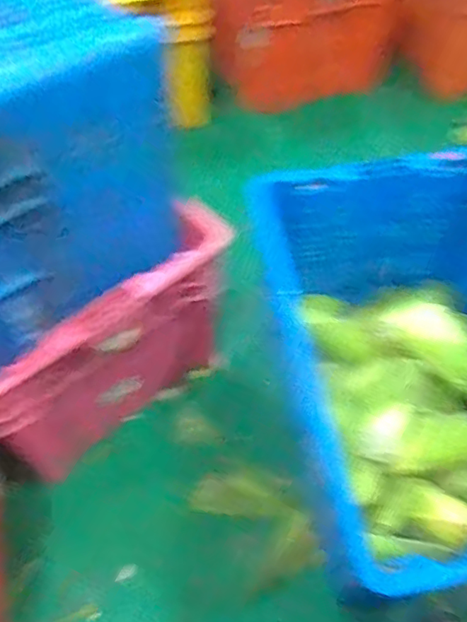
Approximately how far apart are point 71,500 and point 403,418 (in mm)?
510

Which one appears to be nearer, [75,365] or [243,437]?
[75,365]

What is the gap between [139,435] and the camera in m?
0.913

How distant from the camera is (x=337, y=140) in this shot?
1.498 m

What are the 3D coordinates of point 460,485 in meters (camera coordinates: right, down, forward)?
(0.310, 0.238, 0.732)

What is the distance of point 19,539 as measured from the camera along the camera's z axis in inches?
31.45

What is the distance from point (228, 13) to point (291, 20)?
5.66 inches

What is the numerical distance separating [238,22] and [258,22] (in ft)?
0.147

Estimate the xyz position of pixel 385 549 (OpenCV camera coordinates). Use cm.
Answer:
(15.8, 24.9, 55.4)

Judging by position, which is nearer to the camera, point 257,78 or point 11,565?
point 11,565

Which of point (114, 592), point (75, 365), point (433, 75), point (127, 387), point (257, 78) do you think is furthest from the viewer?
point (433, 75)

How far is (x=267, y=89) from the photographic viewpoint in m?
1.435

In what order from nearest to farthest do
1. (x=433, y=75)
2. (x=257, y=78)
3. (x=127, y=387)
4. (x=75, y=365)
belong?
(x=75, y=365)
(x=127, y=387)
(x=257, y=78)
(x=433, y=75)

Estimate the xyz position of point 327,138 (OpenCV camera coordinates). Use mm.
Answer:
(239, -425, 1500)

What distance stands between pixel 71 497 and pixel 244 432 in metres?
0.286

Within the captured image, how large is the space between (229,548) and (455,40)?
1.345m

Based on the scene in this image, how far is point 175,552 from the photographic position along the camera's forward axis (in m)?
0.824

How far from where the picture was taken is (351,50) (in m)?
1.407

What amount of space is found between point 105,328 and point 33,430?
22.6cm

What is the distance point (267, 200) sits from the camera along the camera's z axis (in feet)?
2.930

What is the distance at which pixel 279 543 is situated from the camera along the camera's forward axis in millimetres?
806

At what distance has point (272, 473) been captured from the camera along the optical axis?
87.7 cm

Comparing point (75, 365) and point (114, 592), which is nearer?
point (75, 365)
